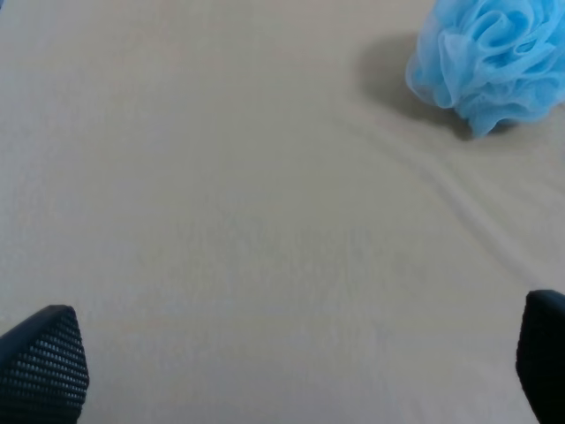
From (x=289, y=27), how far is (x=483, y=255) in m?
0.30

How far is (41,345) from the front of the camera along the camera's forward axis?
0.334 ft

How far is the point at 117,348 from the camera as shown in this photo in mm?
363

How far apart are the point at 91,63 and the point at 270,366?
0.34 m

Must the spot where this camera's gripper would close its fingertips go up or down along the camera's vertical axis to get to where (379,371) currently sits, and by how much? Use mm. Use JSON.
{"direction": "down", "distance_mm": 77}

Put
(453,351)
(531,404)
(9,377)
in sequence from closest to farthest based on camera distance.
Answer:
(9,377) → (531,404) → (453,351)

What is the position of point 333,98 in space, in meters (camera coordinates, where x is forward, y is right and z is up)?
(0.502, 0.045, 0.107)

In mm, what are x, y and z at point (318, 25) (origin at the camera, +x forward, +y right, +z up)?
(561, 34, 195)

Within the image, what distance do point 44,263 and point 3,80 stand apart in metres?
0.21

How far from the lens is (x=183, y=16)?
0.56 meters

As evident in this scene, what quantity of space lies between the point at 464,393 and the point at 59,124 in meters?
0.39

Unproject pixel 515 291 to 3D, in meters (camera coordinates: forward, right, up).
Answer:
(0.397, 0.168, -0.057)

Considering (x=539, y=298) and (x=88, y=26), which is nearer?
(x=539, y=298)

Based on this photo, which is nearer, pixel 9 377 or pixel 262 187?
pixel 9 377

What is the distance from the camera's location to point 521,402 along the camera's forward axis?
352 millimetres

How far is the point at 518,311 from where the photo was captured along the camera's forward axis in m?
0.39

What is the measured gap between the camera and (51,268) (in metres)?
0.40

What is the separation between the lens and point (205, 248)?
0.41 meters

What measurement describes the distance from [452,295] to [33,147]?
36.0 centimetres

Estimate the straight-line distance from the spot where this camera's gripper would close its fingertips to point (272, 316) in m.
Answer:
0.26

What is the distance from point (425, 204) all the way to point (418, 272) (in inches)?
2.51

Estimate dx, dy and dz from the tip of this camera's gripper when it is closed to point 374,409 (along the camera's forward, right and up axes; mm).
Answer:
(227, 54, -97)

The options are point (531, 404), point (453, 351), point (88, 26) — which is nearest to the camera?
point (531, 404)

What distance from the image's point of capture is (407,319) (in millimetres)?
382

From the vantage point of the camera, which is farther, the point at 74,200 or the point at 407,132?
the point at 407,132

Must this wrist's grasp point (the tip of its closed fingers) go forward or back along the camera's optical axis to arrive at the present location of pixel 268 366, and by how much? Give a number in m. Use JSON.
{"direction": "forward", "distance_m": 0.240}

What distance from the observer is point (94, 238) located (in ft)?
1.35
